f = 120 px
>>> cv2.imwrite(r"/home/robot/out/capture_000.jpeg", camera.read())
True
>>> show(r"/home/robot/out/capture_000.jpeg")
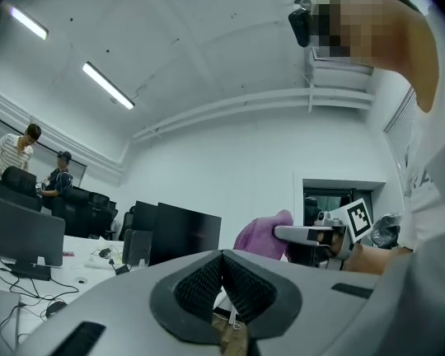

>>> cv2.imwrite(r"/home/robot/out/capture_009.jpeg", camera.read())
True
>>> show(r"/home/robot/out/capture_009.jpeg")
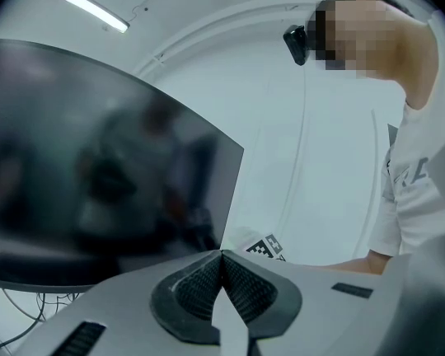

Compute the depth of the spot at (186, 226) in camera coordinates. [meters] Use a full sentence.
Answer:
The distance from the camera to the spot at (186, 226) comes out to 0.25m.
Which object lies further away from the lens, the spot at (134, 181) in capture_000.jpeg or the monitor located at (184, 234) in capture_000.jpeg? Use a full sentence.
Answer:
Of the two, the spot at (134, 181) in capture_000.jpeg and the monitor located at (184, 234) in capture_000.jpeg, the farther is the spot at (134, 181) in capture_000.jpeg.
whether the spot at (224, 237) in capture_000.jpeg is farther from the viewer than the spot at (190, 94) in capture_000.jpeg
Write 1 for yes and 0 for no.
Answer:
0
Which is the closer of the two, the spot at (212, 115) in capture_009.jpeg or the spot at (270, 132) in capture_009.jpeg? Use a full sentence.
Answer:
Between the spot at (270, 132) in capture_009.jpeg and the spot at (212, 115) in capture_009.jpeg, the nearer to the camera turns out to be the spot at (270, 132) in capture_009.jpeg.
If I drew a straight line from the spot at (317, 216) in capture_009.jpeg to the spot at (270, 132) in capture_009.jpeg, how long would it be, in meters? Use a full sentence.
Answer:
The distance from the spot at (317, 216) in capture_009.jpeg to the spot at (270, 132) in capture_009.jpeg is 0.64m.
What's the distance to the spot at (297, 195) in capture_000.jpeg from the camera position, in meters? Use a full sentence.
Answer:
The spot at (297, 195) in capture_000.jpeg has a depth from the camera of 1.28m.
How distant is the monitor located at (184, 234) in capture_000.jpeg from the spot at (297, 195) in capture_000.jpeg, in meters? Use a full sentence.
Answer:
The distance separating the spot at (297, 195) in capture_000.jpeg and the monitor located at (184, 234) in capture_000.jpeg is roughly 1.24m.
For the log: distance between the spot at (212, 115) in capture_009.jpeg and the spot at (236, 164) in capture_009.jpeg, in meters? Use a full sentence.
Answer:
Between the spot at (212, 115) in capture_009.jpeg and the spot at (236, 164) in capture_009.jpeg, the distance is 0.99m.
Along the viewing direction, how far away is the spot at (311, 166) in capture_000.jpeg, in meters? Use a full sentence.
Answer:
The picture puts the spot at (311, 166) in capture_000.jpeg at a depth of 1.36m.
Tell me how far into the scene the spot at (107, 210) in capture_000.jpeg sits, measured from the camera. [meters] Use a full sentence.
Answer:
The distance from the camera to the spot at (107, 210) in capture_000.jpeg is 1.29m.
